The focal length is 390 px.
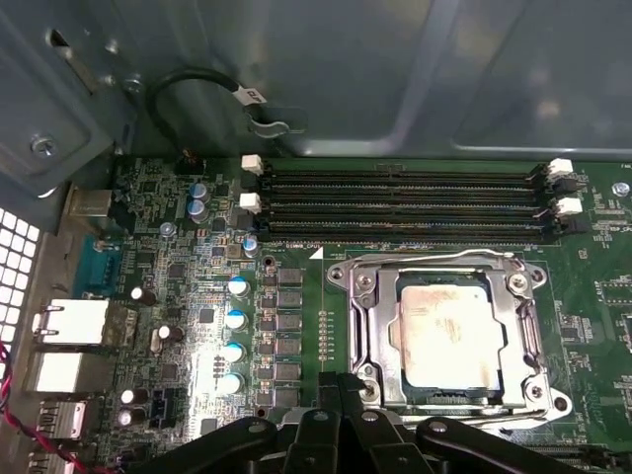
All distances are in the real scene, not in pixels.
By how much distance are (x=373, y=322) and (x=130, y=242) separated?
0.121 metres

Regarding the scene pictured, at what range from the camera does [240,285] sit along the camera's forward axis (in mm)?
173

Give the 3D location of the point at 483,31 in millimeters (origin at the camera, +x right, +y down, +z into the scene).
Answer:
(58, -72, 133)

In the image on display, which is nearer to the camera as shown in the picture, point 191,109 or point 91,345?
point 91,345

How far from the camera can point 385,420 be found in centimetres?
11.1

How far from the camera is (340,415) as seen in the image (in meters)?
0.119

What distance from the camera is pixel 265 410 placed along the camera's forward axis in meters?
0.164

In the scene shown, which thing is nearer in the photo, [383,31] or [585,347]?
[383,31]

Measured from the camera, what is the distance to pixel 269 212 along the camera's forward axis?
0.610 ft

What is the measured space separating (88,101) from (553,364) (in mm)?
214

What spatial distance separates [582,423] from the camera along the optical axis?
0.535 feet

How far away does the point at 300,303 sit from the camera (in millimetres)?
174

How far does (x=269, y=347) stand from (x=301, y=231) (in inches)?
2.20

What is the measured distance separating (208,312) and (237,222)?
0.043 m

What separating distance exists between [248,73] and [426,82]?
72 mm

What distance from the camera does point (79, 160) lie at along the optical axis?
0.477 feet

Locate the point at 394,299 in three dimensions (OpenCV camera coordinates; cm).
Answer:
(3.6, 2.6, 17.3)

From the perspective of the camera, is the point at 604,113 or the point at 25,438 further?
the point at 604,113

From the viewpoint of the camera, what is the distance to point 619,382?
0.169 m

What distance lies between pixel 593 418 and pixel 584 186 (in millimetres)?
111

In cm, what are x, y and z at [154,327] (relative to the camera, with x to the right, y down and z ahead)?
(-7.1, 3.9, 17.5)
